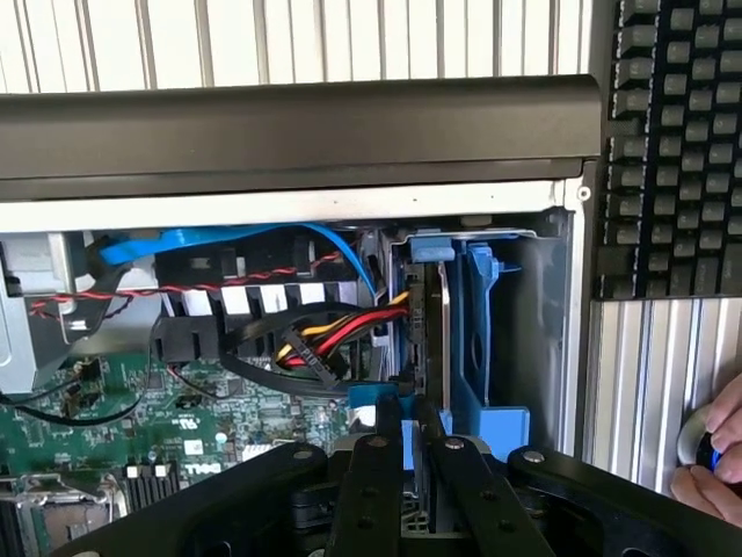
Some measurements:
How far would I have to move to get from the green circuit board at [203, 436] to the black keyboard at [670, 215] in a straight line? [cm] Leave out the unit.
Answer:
37.1
